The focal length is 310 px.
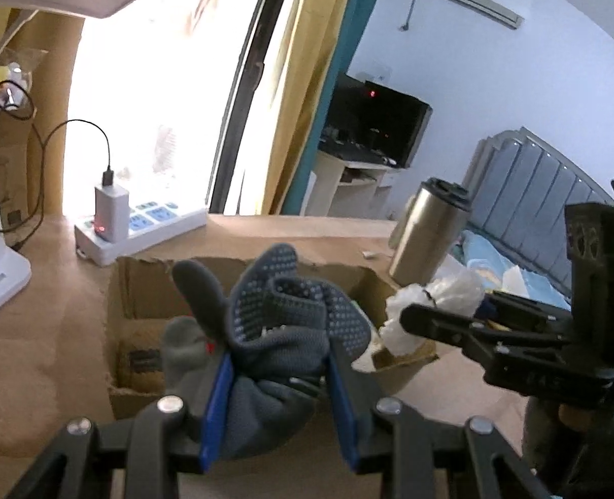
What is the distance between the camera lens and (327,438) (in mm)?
216

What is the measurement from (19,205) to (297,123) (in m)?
0.92

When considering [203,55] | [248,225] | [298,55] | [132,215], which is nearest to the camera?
[132,215]

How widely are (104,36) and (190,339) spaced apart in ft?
5.28

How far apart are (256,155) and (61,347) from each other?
955 millimetres

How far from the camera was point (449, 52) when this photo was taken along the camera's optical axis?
1.68 m

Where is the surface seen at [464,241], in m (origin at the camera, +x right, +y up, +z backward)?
(0.961, 0.061, -1.729)

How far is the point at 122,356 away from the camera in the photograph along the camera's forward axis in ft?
0.59

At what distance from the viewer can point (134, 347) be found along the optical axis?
187 mm

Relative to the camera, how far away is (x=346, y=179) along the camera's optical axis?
145.3cm

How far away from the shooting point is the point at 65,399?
0.16 metres

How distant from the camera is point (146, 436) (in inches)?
2.31

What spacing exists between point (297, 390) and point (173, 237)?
1.121 ft

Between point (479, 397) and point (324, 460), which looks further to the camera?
point (479, 397)

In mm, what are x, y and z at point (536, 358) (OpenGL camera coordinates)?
(113, -49, -114)

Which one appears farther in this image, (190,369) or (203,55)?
(203,55)

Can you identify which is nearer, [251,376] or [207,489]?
[251,376]

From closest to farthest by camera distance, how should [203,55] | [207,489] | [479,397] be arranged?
[207,489] → [479,397] → [203,55]

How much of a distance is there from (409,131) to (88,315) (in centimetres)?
189.2

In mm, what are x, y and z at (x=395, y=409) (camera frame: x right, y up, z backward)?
(25, -44, -76)

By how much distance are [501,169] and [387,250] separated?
1.82m

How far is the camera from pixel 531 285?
1600 millimetres

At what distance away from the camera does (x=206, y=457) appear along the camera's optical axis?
0.06 meters
